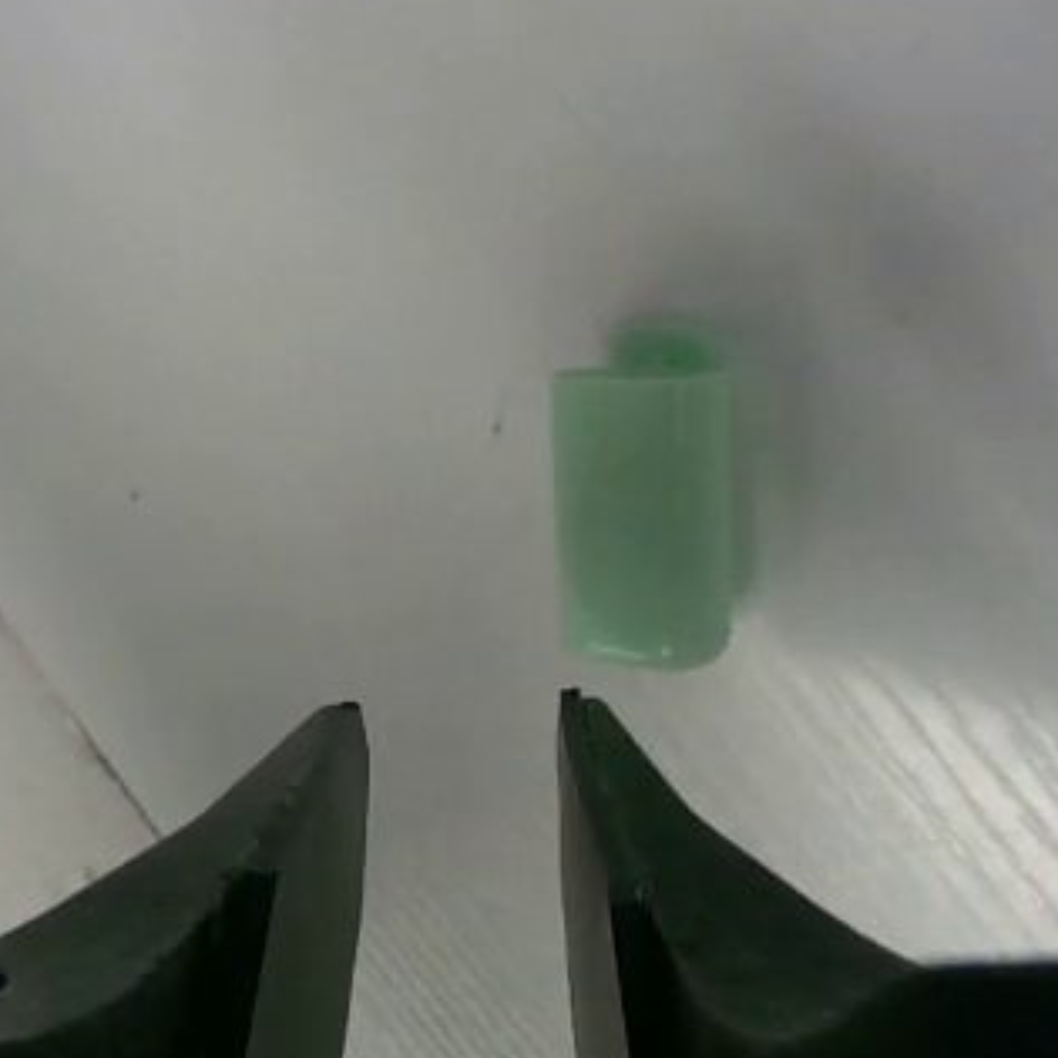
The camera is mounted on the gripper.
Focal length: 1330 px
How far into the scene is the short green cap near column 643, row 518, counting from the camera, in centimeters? roughly 17.0 centimeters
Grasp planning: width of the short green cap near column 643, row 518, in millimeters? roughly 25 millimeters
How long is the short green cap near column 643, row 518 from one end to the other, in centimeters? roughly 4.6 centimeters
